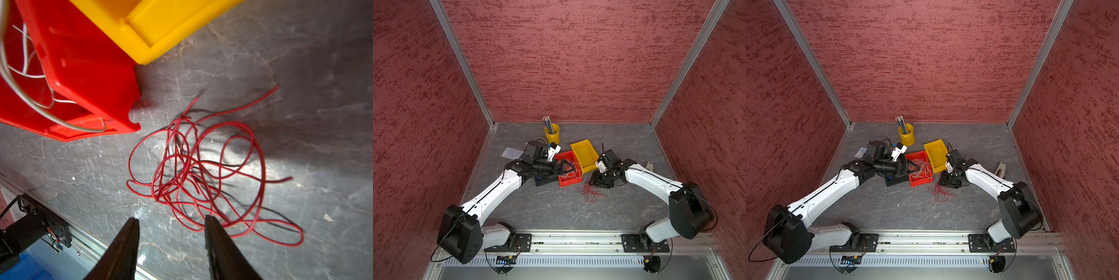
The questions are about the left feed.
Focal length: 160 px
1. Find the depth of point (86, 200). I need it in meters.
0.261m
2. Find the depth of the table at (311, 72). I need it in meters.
0.103m
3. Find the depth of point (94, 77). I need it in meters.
0.096m
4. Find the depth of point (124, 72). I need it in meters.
0.125m
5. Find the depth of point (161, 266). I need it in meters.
0.230m
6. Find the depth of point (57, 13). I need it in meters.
0.074m
